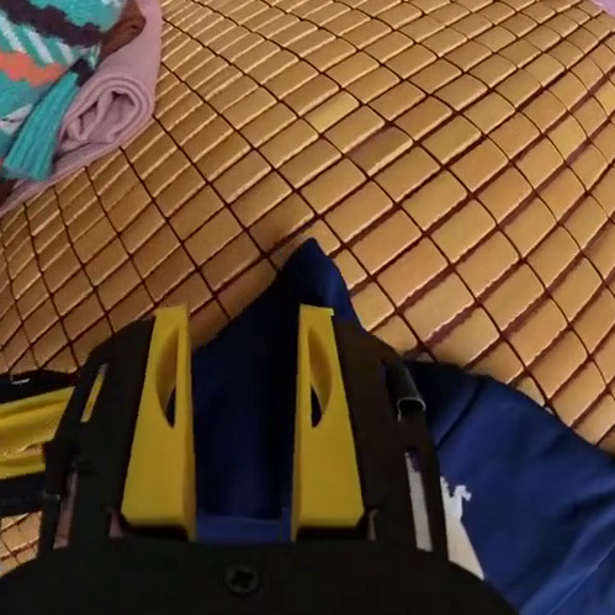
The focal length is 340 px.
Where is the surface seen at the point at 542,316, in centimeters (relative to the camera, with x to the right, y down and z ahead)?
(14.2, 0.5, 18.4)

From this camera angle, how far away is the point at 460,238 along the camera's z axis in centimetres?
19.9

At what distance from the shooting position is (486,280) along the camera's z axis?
0.633 ft

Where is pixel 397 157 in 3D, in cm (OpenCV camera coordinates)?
(6.2, -9.9, 21.6)

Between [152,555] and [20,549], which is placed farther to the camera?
[20,549]

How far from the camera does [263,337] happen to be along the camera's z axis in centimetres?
20.3

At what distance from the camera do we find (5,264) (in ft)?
0.887

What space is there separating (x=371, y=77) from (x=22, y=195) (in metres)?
0.347

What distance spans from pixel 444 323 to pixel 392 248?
2.10 inches

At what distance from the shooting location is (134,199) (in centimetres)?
24.9

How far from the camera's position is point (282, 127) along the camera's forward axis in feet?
0.774

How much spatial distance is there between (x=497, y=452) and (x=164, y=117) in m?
0.344

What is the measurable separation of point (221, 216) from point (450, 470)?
0.211 meters

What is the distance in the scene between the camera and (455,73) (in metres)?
0.219

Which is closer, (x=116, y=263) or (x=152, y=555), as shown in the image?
(x=152, y=555)

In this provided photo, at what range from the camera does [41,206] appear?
271 mm

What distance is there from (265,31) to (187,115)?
0.115 meters

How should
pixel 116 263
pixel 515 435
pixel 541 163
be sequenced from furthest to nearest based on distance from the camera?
1. pixel 116 263
2. pixel 541 163
3. pixel 515 435

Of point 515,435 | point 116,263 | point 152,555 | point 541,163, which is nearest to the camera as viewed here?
point 152,555

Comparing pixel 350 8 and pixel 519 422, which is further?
pixel 350 8

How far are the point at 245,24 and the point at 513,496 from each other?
16.83 inches

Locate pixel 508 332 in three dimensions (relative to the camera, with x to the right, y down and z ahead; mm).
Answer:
(118, 14, 185)

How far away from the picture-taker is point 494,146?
0.205m
